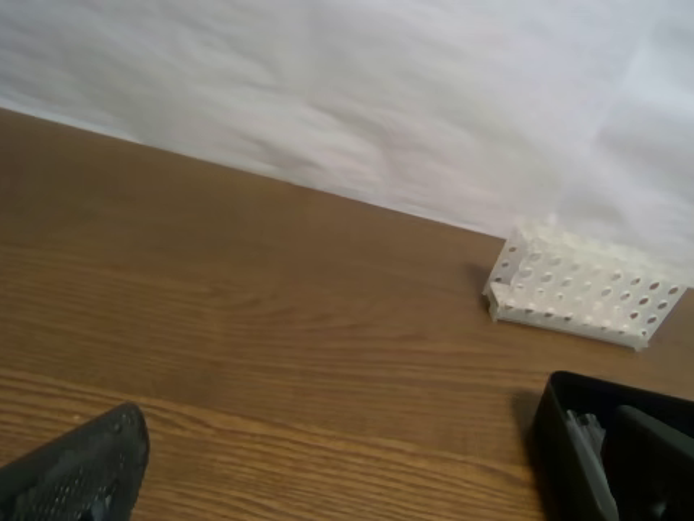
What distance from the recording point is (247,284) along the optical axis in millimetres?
423

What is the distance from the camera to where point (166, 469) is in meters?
0.262

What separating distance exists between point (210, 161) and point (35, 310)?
334 mm

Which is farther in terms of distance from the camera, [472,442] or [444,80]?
[444,80]

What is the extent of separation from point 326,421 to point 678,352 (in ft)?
1.433

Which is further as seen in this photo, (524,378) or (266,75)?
(266,75)

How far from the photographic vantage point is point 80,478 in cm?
8.0

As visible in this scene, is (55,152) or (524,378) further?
(55,152)

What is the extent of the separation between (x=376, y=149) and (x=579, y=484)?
443mm

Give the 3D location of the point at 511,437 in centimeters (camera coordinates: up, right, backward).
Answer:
(-13.2, 12.3, -34.2)

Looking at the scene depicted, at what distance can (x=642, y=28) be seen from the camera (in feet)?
1.684

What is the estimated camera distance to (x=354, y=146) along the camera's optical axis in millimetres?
604

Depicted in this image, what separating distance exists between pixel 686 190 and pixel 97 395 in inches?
27.94

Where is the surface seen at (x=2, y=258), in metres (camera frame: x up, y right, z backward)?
(0.002, -0.267, -0.375)

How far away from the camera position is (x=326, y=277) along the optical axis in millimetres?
462

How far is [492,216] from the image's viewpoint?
2.105ft

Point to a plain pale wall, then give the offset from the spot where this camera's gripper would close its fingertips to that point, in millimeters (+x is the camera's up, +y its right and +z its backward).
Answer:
(281, 87), offset (245, -84, -475)

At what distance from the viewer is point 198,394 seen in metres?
0.310
